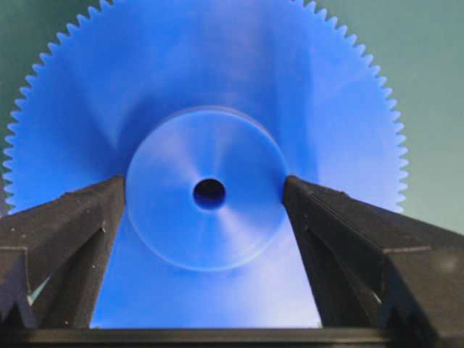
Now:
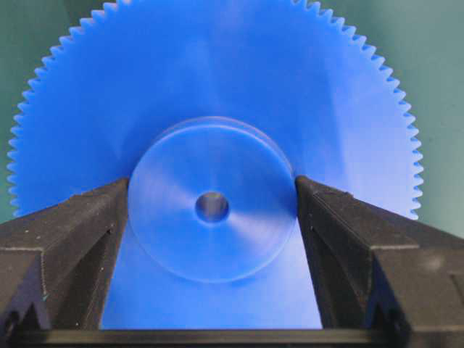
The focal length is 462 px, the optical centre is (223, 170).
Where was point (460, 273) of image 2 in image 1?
on the gripper
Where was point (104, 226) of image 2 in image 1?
on the gripper
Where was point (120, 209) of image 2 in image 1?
moved
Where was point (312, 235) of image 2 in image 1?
on the gripper
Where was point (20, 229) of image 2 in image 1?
on the gripper
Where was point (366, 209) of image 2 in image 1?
on the gripper
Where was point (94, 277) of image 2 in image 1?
on the gripper
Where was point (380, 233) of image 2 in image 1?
on the gripper
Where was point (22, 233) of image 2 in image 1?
on the gripper
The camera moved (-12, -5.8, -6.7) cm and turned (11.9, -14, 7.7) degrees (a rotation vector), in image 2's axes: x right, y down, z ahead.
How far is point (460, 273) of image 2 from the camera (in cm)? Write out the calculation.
In image 1: it moves with the camera, so can't triangulate
Estimated depth ~ 8.7 cm
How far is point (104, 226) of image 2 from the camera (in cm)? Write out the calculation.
In image 1: it moves with the camera, so can't triangulate
Estimated depth ~ 14.0 cm
